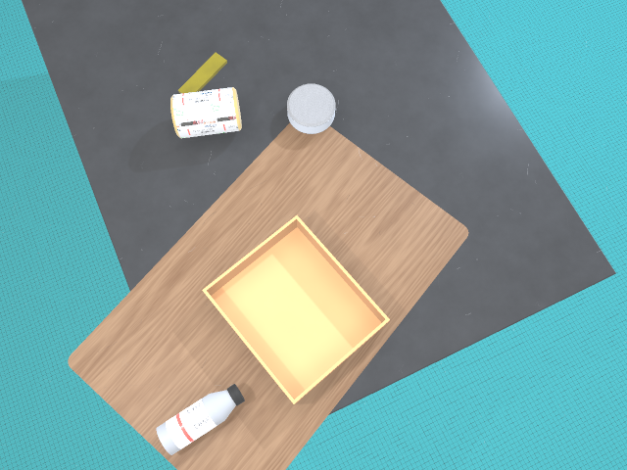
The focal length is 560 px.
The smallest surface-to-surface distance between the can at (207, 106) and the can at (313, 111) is 3.3 inches.
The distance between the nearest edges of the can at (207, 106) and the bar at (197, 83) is 0.9 inches.
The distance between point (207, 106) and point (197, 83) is 4.4 inches.
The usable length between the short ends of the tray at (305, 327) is 8.3 inches.
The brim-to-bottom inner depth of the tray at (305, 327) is 1.6 inches.
